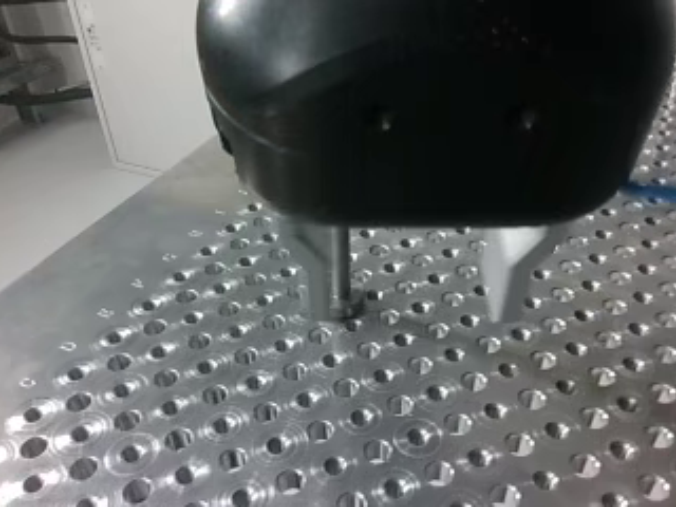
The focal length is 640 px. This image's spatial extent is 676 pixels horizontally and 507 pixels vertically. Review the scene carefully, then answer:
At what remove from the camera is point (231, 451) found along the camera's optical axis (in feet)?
0.664

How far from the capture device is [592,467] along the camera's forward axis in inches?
7.62

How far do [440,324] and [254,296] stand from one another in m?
0.076

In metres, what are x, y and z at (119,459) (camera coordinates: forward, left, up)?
(0.201, 0.068, -0.064)

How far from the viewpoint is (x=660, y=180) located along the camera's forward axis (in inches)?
12.98

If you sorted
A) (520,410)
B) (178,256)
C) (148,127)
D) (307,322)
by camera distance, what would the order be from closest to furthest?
(520,410)
(307,322)
(178,256)
(148,127)

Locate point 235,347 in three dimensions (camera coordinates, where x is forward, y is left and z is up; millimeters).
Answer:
(240, 38, -35)

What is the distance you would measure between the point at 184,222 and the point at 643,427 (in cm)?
21.3

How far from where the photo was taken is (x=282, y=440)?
0.205m

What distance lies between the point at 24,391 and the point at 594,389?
196 millimetres

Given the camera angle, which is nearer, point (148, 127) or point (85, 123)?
point (148, 127)

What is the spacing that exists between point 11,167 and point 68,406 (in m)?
1.829

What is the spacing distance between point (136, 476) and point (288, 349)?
0.068m

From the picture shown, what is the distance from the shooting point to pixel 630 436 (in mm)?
202

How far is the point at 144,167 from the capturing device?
1758mm

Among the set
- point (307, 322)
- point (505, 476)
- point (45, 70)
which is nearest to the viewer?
point (505, 476)

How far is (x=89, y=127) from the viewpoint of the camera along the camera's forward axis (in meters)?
2.023

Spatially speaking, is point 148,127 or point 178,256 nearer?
point 178,256

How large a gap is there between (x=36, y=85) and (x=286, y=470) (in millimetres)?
2113

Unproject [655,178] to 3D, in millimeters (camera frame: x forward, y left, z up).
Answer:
(332, -166, 39)

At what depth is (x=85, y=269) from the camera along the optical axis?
28.1cm

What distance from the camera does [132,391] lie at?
22.4cm

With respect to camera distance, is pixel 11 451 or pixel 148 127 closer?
pixel 11 451
